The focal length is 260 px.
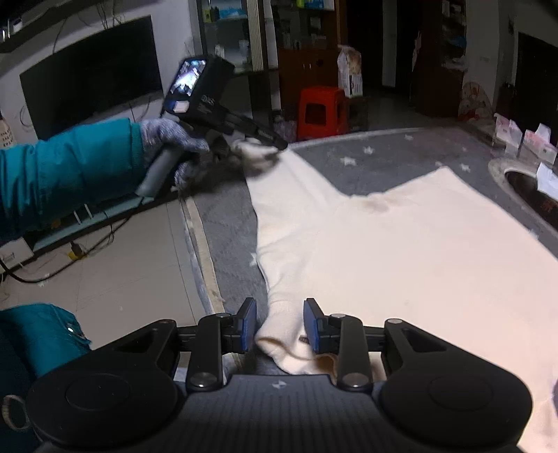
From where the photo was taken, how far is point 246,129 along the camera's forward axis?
284 mm

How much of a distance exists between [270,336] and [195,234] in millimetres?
163

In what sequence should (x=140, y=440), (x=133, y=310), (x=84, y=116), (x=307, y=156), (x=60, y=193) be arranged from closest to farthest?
(x=140, y=440)
(x=60, y=193)
(x=307, y=156)
(x=133, y=310)
(x=84, y=116)

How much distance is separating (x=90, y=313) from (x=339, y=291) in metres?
1.259

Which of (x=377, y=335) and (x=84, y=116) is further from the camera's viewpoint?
(x=84, y=116)

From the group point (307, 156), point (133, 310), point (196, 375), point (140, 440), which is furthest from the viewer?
point (133, 310)

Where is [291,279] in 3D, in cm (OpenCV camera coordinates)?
(1.0, 2.9, 19.5)

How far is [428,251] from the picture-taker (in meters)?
0.216

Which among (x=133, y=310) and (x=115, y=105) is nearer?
(x=133, y=310)

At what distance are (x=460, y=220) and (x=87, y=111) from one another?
210.3cm

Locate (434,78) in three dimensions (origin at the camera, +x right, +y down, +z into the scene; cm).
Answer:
(218.2, -229.2, 261.3)

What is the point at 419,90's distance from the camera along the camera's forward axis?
9.579 feet

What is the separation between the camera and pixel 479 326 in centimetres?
15.3

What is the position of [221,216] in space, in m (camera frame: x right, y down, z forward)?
(-0.064, -0.027, 0.284)

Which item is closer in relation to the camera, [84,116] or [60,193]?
[60,193]

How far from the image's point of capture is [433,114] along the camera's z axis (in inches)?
117.20

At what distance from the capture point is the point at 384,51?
11.851 feet

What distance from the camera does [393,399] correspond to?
0.045m

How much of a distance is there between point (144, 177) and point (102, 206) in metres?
1.547

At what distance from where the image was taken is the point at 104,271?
1163mm

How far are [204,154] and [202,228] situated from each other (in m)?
0.098

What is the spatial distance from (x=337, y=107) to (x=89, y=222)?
6.526 feet

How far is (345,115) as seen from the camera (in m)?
1.924
